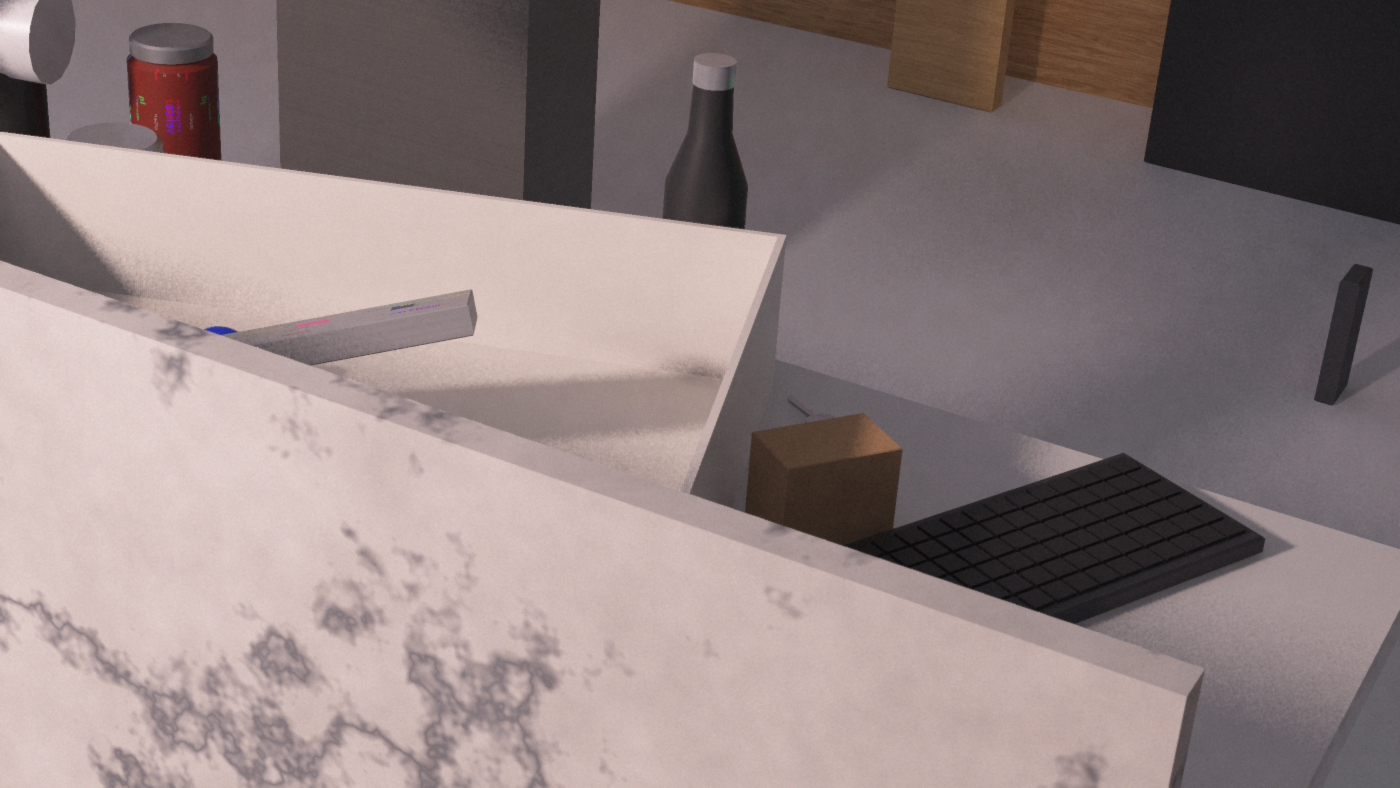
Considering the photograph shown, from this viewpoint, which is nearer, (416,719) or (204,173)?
(416,719)

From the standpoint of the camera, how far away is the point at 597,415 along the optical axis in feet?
5.06

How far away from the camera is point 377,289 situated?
5.328 feet

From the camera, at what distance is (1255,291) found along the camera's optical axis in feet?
13.39

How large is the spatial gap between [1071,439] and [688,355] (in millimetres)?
2007

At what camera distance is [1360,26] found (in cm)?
430.7

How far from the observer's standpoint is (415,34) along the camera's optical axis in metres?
3.18

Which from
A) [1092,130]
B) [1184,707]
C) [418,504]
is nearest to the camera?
[1184,707]

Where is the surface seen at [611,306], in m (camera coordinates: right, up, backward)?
(-0.064, 0.063, -1.596)

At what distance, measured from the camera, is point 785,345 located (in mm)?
3750

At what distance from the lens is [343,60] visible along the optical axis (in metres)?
3.27

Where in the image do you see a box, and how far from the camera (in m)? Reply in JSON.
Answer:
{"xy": [825, 478], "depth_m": 1.373}

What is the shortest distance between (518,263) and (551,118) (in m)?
1.65

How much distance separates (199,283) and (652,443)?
1.269 ft

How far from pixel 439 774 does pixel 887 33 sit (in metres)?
4.39

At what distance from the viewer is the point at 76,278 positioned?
1666mm

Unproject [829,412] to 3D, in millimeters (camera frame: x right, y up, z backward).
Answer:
(93, -13, -1576)

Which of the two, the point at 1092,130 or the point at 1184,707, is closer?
the point at 1184,707
